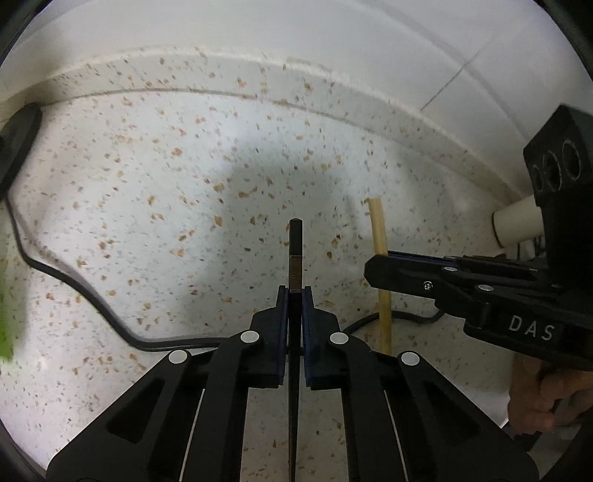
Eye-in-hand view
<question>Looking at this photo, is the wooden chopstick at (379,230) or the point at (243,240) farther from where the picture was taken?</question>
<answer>the point at (243,240)</answer>
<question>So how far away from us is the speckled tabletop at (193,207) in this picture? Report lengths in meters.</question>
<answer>about 0.150m</answer>
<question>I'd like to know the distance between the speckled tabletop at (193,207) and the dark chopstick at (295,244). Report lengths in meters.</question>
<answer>about 0.080m</answer>
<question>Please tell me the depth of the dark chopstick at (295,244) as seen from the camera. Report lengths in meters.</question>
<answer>about 0.126m</answer>
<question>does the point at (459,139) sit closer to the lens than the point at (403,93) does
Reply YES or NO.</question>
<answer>NO</answer>
